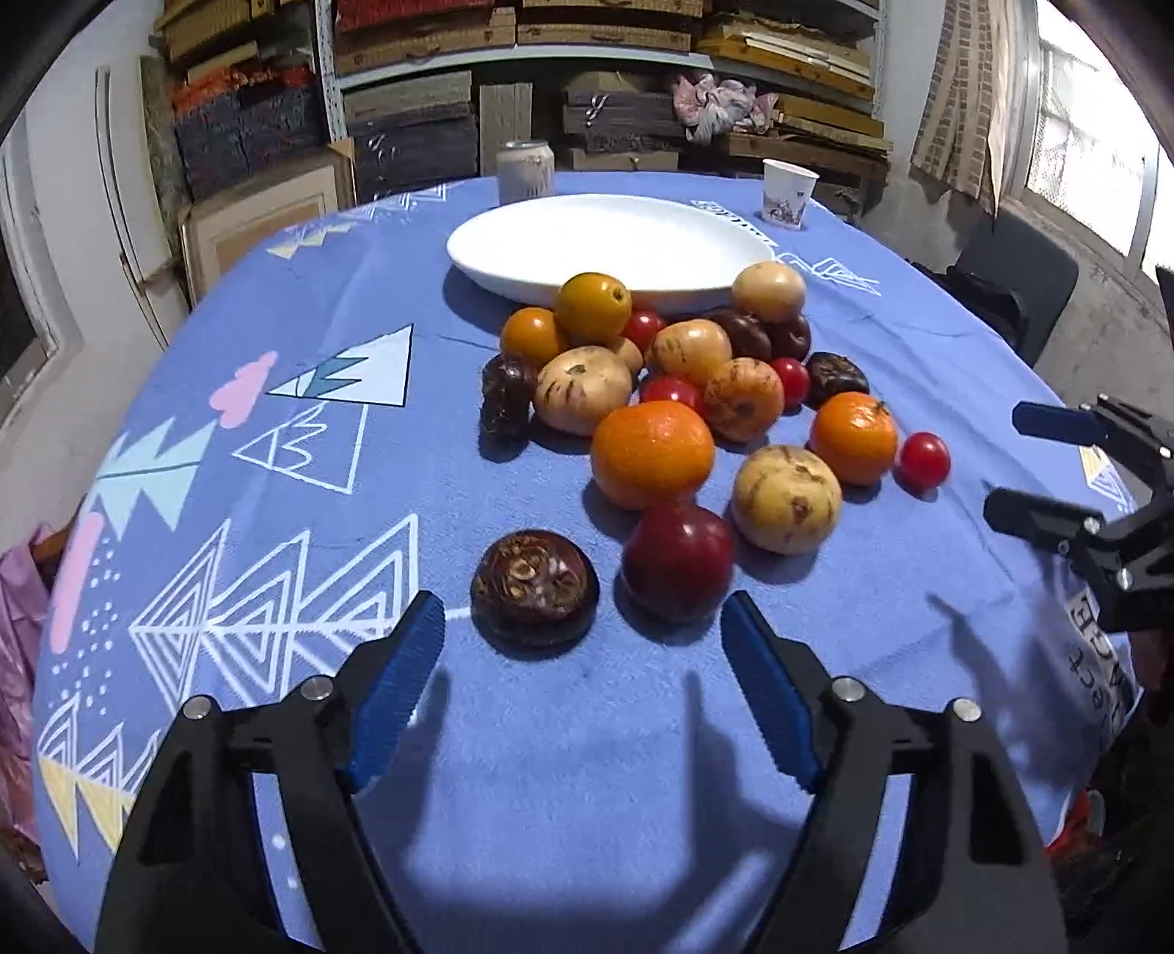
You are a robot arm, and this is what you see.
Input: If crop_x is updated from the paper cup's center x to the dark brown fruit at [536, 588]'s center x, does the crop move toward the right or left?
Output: left
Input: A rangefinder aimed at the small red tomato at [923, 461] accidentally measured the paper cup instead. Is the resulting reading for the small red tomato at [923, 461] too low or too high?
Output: too high
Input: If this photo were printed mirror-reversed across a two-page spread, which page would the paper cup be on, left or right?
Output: left
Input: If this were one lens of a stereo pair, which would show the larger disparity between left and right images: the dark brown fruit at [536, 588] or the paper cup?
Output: the dark brown fruit
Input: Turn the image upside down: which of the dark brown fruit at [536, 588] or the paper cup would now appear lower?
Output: the paper cup
